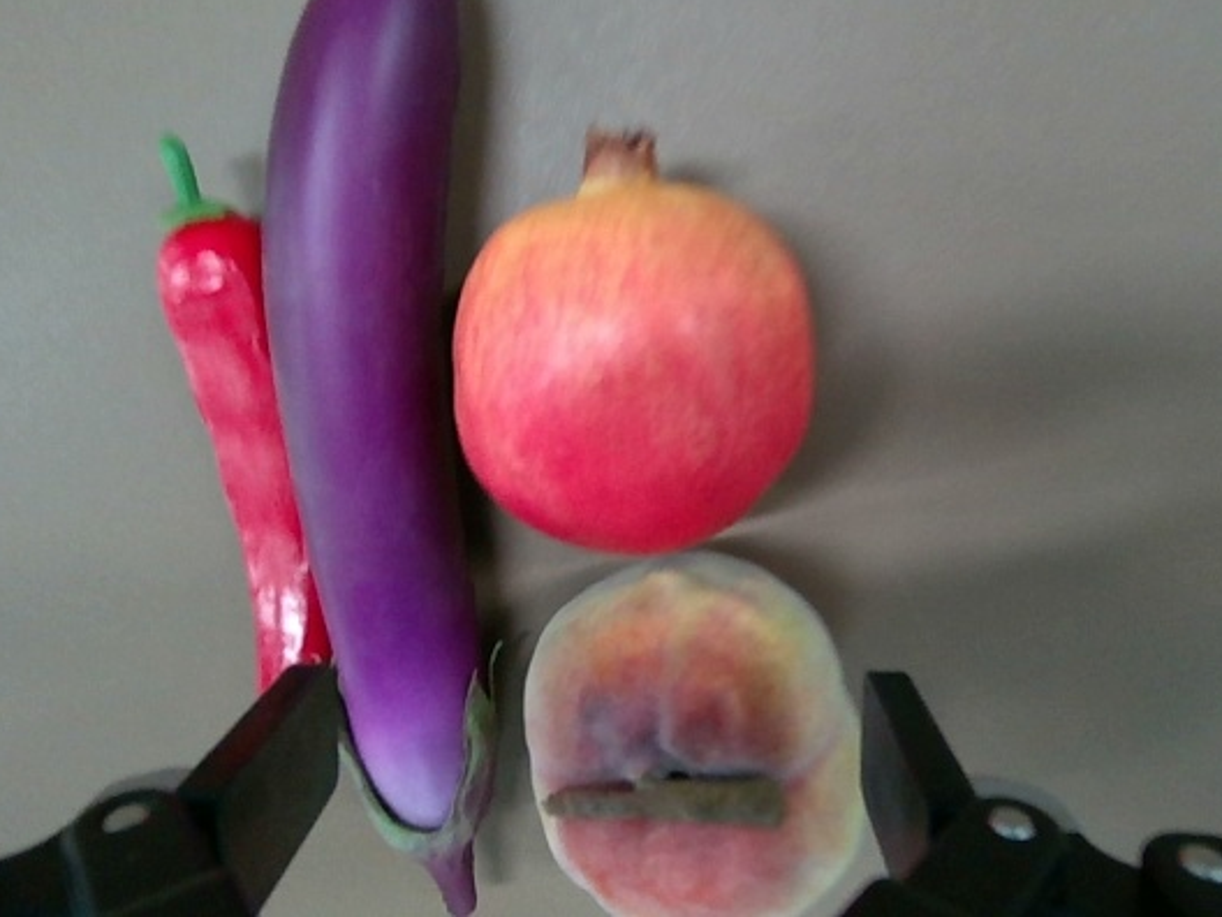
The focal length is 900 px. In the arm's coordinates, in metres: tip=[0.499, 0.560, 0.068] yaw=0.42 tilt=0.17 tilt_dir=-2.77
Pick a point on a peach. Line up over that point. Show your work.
Peach: at (693, 725)
Spot straight below the gripper: (621, 659)
Offset right in the picture ≈ 0.015 m
Offset up in the picture ≈ -0.011 m
Picture right, in the arm's axes = (cos(yaw), sin(yaw)) = (cos(0.42), sin(0.42)) = (0.913, 0.408)
Picture up, in the arm's axes = (-sin(yaw), cos(yaw)) = (-0.408, 0.913)
Move = offset right × picture right + offset up × picture up = 0.015 × (0.913, 0.408) + (-0.011) × (-0.408, 0.913) = (0.018, -0.004) m
Target = tip + move = (0.499, 0.560) + (0.018, -0.004) = (0.517, 0.556) m
Length of the move = √(0.018² + (-0.004)²) = 0.018 m
Already lined up (within 0.02 m)? 0.018 < 0.02, so yes
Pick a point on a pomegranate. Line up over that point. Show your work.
Pomegranate: at (637, 327)
Spot straight below the gripper: (621, 659)
Offset right in the picture ≈ 0.006 m
Offset up in the picture ≈ 0.066 m
Picture right, in the arm's axes = (cos(yaw), sin(yaw)) = (cos(0.42), sin(0.42)) = (0.913, 0.408)
Picture up, in the arm's axes = (-sin(yaw), cos(yaw)) = (-0.408, 0.913)
Move = offset right × picture right + offset up × picture up = 0.006 × (0.913, 0.408) + 0.066 × (-0.408, 0.913) = (-0.021, 0.063) m
Target = tip + move = (0.499, 0.560) + (-0.021, 0.063) = (0.478, 0.623) m
Length of the move = √((-0.021)² + 0.063²) = 0.066 m
Already lined up (within 0.02 m)? 0.066 ≥ 0.02, so no
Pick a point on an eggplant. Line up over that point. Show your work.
Eggplant: at (369, 89)
Spot straight below the gripper: (621, 659)
Offset right in the picture ≈ -0.058 m
Offset up in the picture ≈ 0.116 m
Picture right, in the arm's axes = (cos(yaw), sin(yaw)) = (cos(0.42), sin(0.42)) = (0.913, 0.408)
Picture up, in the arm's axes = (-sin(yaw), cos(yaw)) = (-0.408, 0.913)
Move = offset right × picture right + offset up × picture up = -0.058 × (0.913, 0.408) + 0.116 × (-0.408, 0.913) = (-0.100, 0.082) m
Target = tip + move = (0.499, 0.560) + (-0.100, 0.082) = (0.399, 0.642) m
Length of the move = √((-0.100)² + 0.082²) = 0.129 m
Already lined up (within 0.02 m)? 0.129 ≥ 0.02, so no
